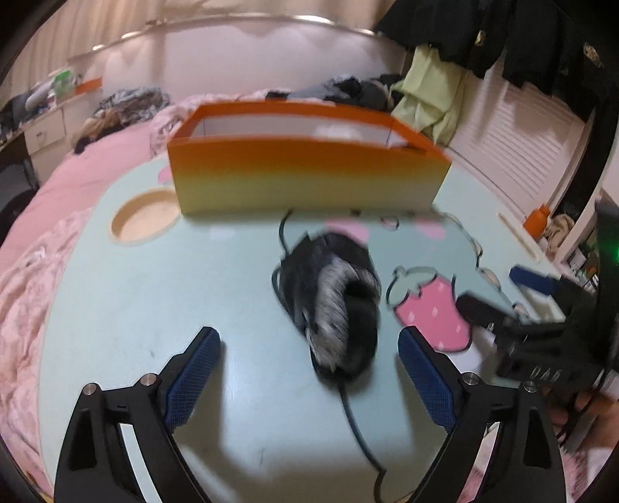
Q: From the camera, how far is point (x=331, y=367)?
A: 4.1 in
Q: For the log: distance between point (x=421, y=309) and point (x=191, y=406)?
A: 5.8 in
Q: Between point (x=402, y=193) and point (x=500, y=214), how far is it?
A: 8.6 in
Q: Quick one: depth of point (x=402, y=193)?
A: 7.9 in
Q: Taking 3.3 in as the threshold, is point (x=112, y=249) beyond it from the camera? True or false?
A: True
